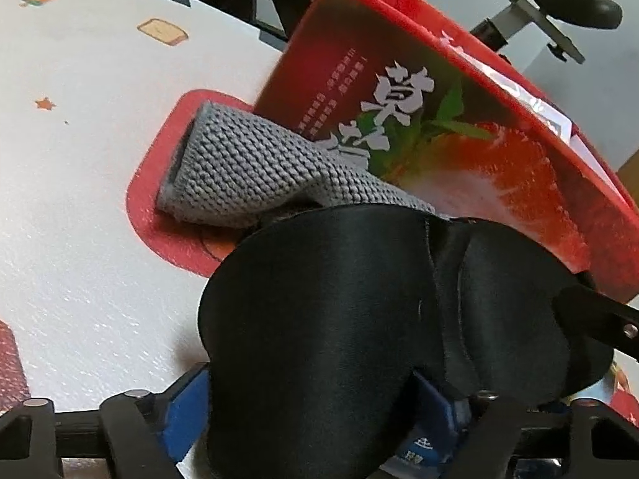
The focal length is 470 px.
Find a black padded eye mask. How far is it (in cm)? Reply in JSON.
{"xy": [324, 311], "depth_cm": 12.7}
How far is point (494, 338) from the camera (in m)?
0.16
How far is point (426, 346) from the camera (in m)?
0.14
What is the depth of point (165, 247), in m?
0.21
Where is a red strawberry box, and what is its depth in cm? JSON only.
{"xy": [375, 78], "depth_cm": 22.1}
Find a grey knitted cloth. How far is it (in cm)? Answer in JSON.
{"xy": [237, 168], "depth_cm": 19.6}
